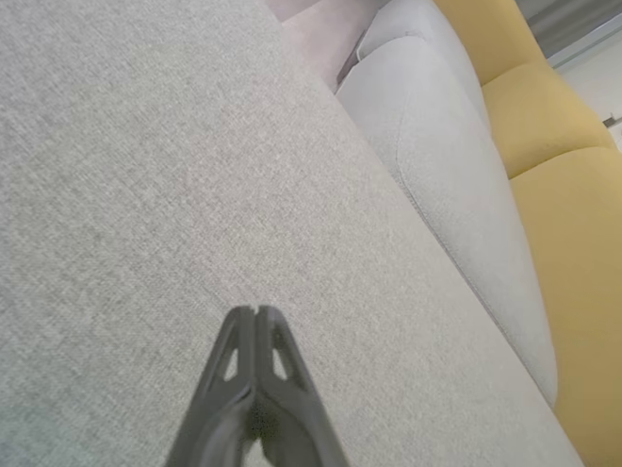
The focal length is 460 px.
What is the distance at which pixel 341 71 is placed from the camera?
1.954 metres

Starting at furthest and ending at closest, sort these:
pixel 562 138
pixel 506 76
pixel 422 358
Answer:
1. pixel 506 76
2. pixel 562 138
3. pixel 422 358

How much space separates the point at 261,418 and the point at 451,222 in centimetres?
65.1

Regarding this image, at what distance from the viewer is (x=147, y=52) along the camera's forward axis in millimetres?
210

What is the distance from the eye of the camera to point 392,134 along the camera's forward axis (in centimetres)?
75.4

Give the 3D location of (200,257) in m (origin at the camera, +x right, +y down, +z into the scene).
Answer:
(-0.044, 0.009, 0.177)

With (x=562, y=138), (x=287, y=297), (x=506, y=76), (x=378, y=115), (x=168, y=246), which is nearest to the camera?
(x=168, y=246)

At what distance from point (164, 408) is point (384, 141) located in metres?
0.644

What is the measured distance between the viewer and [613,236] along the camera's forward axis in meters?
1.172

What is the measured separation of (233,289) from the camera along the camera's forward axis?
18.3 cm

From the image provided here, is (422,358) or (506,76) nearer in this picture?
(422,358)

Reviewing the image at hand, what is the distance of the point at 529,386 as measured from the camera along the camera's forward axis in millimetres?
484

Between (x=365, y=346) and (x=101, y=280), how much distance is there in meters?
0.145

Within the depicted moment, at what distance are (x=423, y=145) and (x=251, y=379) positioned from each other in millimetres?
727

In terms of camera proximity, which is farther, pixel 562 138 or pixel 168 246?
pixel 562 138

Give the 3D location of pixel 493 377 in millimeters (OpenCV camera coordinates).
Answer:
(146, 116, 378)

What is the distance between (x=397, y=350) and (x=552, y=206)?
1326 millimetres

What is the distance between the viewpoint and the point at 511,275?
0.788 metres

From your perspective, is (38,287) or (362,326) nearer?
(38,287)

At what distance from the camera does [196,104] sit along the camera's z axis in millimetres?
220

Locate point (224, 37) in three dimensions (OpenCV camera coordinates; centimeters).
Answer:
(-5.2, -11.7, 28.2)

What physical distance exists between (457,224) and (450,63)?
119.7 cm

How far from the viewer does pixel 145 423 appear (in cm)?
13.2
